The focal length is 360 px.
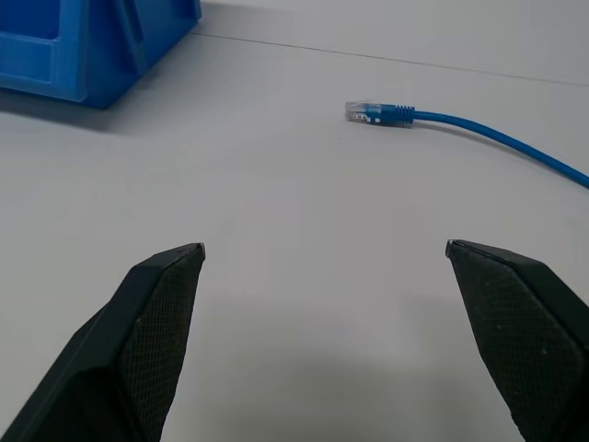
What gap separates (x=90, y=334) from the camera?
6.1cm

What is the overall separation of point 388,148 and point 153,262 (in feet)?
0.537

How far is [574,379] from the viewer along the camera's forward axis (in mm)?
59

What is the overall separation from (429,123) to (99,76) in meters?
0.195

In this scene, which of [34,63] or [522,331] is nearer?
[522,331]

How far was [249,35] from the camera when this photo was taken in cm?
29.2

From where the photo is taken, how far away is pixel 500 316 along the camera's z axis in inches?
3.04

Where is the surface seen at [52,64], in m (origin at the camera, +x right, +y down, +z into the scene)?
(-0.120, -0.080, 0.180)

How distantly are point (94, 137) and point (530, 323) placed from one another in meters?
0.225

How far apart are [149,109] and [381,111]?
141mm

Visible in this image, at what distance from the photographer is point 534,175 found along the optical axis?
19.7 centimetres

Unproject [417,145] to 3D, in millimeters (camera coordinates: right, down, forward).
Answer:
(73, -46, 211)

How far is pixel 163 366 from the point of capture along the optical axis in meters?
0.071

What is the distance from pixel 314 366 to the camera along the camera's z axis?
0.320ft

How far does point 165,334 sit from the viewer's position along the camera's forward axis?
7.3cm

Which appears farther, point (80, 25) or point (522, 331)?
point (80, 25)

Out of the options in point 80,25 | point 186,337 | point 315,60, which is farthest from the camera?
point 315,60

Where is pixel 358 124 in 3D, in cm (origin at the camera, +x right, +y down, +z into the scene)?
(4.1, -6.0, 22.1)

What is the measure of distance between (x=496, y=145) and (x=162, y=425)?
0.219 metres

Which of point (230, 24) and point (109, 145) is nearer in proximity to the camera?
point (109, 145)

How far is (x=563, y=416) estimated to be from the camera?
0.060m

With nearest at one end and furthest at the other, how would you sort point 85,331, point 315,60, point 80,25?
point 85,331, point 80,25, point 315,60
